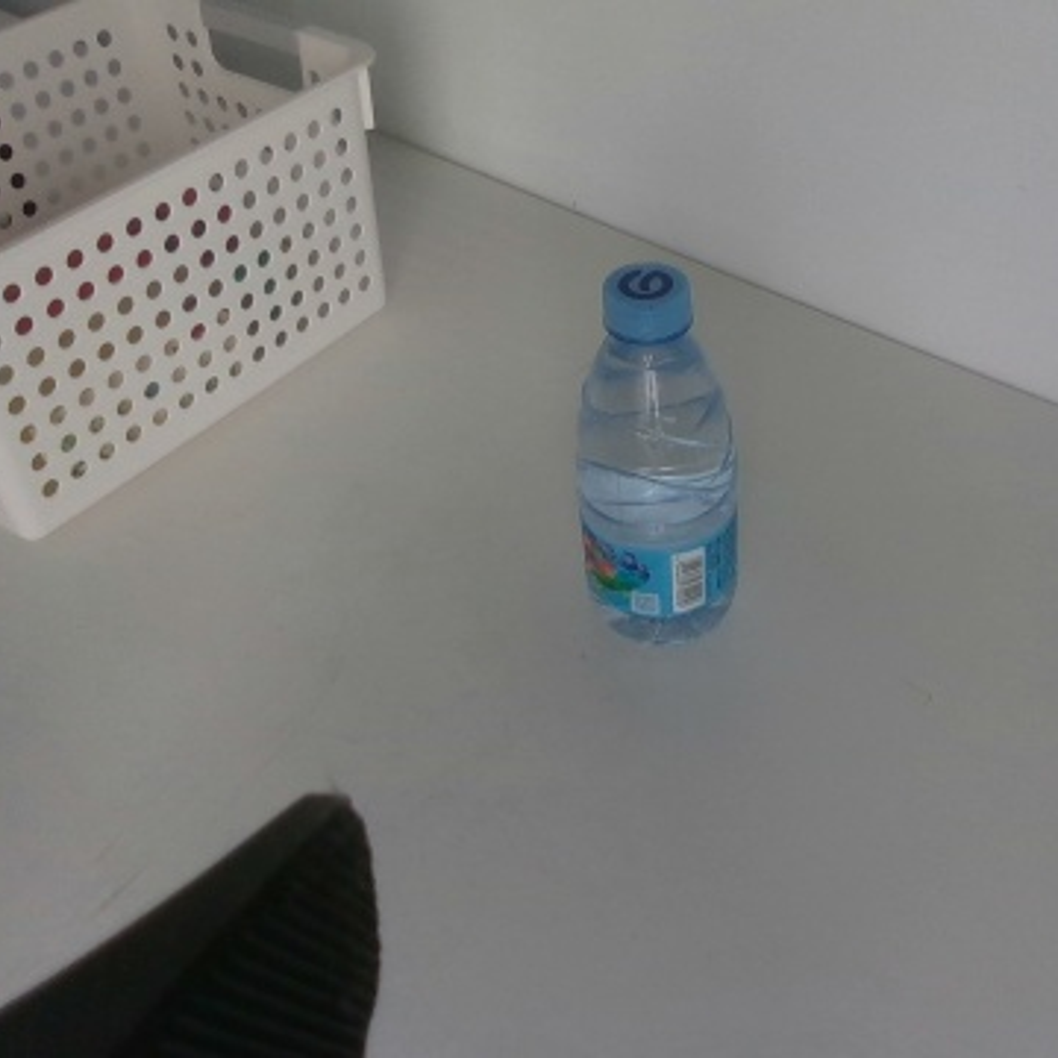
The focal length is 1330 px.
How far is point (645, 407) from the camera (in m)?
0.471
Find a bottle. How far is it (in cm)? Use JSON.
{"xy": [662, 468], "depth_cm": 48.1}
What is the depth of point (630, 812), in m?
0.511
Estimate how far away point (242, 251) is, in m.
0.637
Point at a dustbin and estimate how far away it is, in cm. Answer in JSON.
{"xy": [95, 239], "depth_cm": 55.5}
